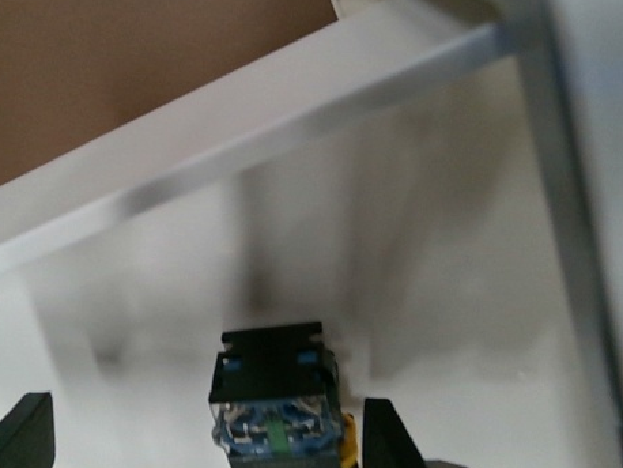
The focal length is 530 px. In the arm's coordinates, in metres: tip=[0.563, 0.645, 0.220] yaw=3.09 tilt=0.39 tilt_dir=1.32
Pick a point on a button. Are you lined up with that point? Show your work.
Button: pixel (274, 410)
Where the gripper would land: (212, 407)
Offset right in the image ≈ 0.019 m
Offset up in the image ≈ 0.014 m
Image right, in the arm's axes = (cos(yaw), sin(yaw)) = (cos(3.09), sin(3.09)) = (-0.999, 0.052)
Image up, in the arm's axes = (-sin(yaw), cos(yaw)) = (-0.052, -0.999)
Move = offset right * image right + offset up * image up = 0.019 * (-0.999, 0.052) + 0.014 * (-0.052, -0.999) = (-0.020, -0.013) m
New position = tip + move = (0.563, 0.645) + (-0.020, -0.013) = (0.543, 0.632) m
Length of the move = sqrt((-0.020)^2 + (-0.013)^2) = 0.024 m
Lined up (within 0.02 m)? 0.024 >= 0.02, so no
